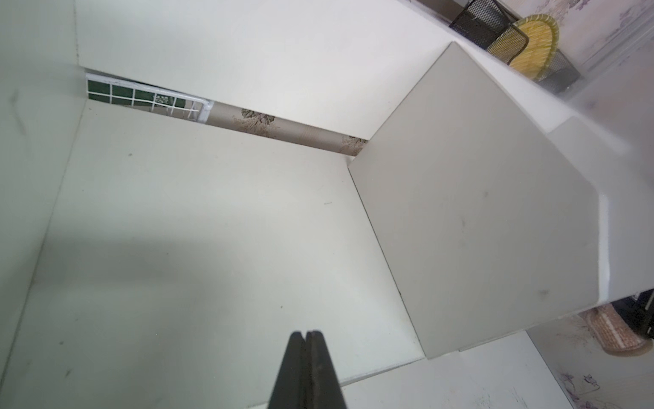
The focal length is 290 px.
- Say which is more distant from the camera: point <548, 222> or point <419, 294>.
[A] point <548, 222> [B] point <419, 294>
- [B] point <419, 294>
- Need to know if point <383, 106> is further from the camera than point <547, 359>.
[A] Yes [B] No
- [B] No
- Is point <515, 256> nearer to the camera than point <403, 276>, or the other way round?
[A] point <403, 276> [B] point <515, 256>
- [B] point <515, 256>
